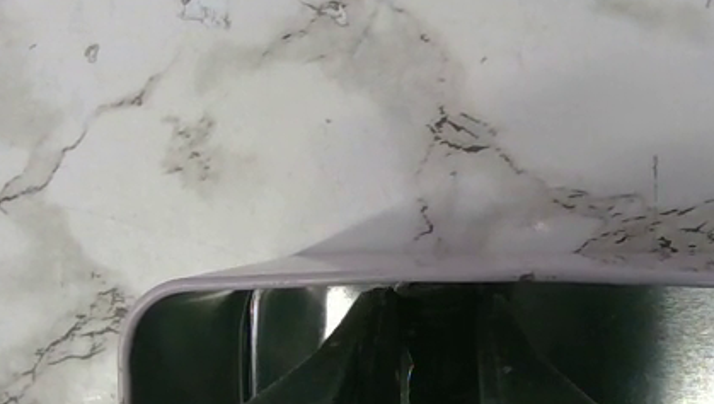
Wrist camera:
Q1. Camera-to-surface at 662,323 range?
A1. The surface at 662,323 appears at a camera distance of 0.140 m.

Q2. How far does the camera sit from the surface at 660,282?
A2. The camera is separated from the surface at 660,282 by 0.139 m.

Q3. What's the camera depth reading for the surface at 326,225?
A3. The estimated depth of the surface at 326,225 from the camera is 0.164 m.

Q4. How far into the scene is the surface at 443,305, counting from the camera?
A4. From where the picture was taken, the surface at 443,305 is about 0.149 m away.

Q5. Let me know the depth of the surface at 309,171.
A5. Along the camera's viewing axis, the surface at 309,171 is 0.165 m out.

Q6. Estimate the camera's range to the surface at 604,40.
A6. The estimated depth of the surface at 604,40 from the camera is 0.146 m.

